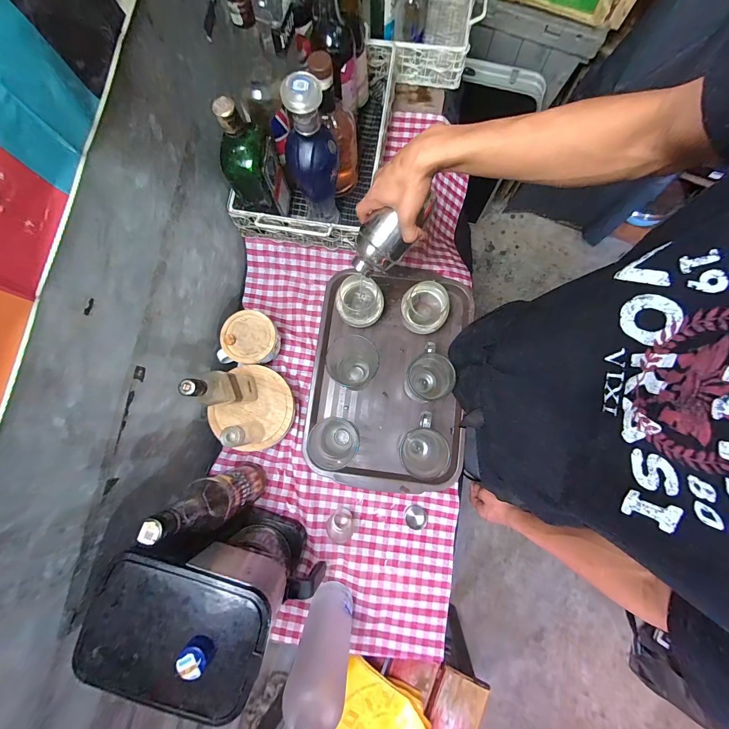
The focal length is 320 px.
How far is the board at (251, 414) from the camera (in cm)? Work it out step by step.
Opposite edges: (206, 409), (295, 409)
Physical size ≈ 16.4 cm
Size in the image = 295 − 206 = 89 px
Distance from the camera = focal length × physical size / size in the image = 320 × 16.4 / 89 = 59.0 cm
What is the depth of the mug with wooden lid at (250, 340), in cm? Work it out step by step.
Opposite edges: (219, 337), (280, 337)
Physical size ≈ 11.7 cm
Size in the image = 280 − 219 = 61 px
Distance from the camera = focal length × physical size / size in the image = 320 × 11.7 / 61 = 61.4 cm
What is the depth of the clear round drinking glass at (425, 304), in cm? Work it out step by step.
Opposite edges: (425, 280), (425, 335)
Physical size ≈ 10.7 cm
Size in the image = 335 − 280 = 55 px
Distance from the camera = focal length × physical size / size in the image = 320 × 10.7 / 55 = 62.3 cm
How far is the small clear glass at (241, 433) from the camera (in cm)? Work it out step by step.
Opposite edges: (218, 439), (264, 430)
Physical size ≈ 7.8 cm
Size in the image = √((264 − 218)² + (439 − 430)²) = 47 px
Distance from the camera = focal length × physical size / size in the image = 320 × 7.8 / 47 = 53.1 cm
